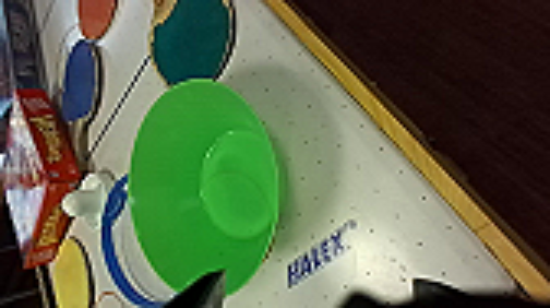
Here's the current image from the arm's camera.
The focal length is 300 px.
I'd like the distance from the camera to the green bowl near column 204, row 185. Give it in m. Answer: 0.369 m.
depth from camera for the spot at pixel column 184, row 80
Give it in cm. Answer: 39.2 cm.
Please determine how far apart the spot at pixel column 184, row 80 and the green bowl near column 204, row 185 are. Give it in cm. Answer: 14.2 cm.
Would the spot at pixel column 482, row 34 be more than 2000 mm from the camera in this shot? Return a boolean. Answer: False
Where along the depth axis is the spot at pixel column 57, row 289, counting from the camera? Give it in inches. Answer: 25.9 in.
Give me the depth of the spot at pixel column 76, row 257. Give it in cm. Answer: 59.5 cm.
